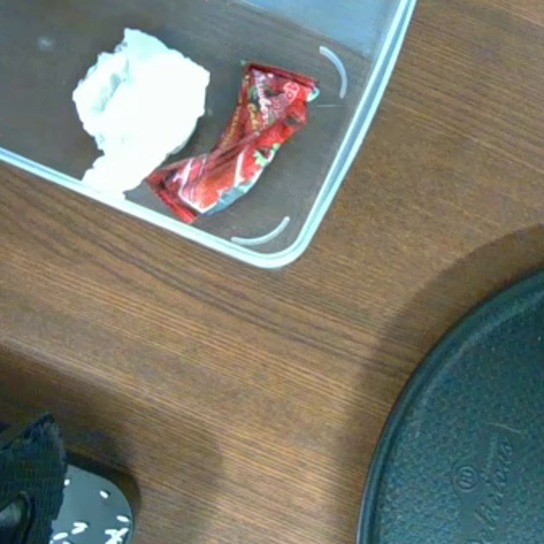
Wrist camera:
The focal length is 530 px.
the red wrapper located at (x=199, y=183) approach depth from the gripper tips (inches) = 8.4
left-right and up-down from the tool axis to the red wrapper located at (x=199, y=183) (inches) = 2.7 to the left, 0.9 down
